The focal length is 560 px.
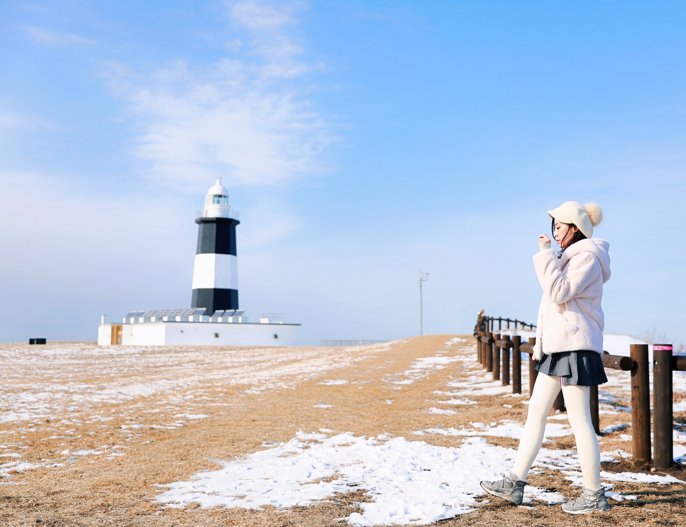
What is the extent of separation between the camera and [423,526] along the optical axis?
136 inches

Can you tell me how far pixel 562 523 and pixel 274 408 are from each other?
595 centimetres

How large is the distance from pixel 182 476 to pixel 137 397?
6689 mm

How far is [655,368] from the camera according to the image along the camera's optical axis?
16.6ft

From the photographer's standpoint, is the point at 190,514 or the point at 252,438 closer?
the point at 190,514

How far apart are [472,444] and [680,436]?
226cm

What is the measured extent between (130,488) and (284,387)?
756 cm

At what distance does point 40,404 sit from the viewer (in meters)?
10.1

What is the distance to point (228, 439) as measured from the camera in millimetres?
6410

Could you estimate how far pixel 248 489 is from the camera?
429cm

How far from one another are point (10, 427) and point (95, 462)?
10.3 ft

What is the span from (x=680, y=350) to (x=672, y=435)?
13483mm

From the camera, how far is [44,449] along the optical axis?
241 inches

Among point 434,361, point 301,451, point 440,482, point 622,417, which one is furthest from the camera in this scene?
point 434,361

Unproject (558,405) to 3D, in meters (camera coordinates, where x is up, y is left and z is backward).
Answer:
(-1.99, -3.01, -7.78)

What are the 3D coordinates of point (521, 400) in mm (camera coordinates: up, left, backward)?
(-2243, -2916, -9109)

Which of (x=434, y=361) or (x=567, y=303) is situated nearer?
(x=567, y=303)

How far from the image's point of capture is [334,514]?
3.65 m

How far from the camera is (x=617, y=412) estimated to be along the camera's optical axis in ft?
24.6

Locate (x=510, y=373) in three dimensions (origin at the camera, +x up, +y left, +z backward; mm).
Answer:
(-2598, -3946, -13117)

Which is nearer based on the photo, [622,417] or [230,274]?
[622,417]

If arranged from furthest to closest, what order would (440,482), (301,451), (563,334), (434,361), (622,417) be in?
(434,361)
(622,417)
(301,451)
(440,482)
(563,334)

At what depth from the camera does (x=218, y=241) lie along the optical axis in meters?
44.9
